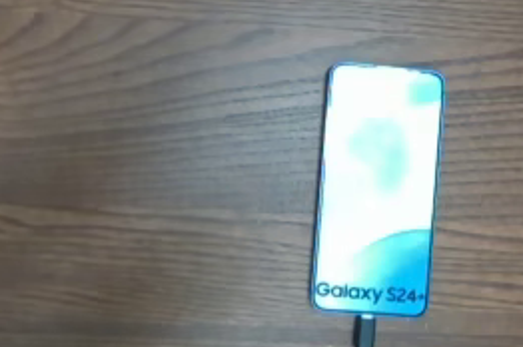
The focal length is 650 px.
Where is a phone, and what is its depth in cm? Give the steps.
Location: (382, 110)
Edge pixels: (368, 314), (388, 66)
Size in pixels = sqrt((388 - 368)**2 + (314 - 66)**2) = 249 px
True size ~ 15.8 cm
Depth = focal length * true size / size in pixels = 650 * 15.8 / 249 = 41.2 cm
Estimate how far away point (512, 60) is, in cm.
43.0
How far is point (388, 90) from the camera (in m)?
0.414
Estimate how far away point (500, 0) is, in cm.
43.1
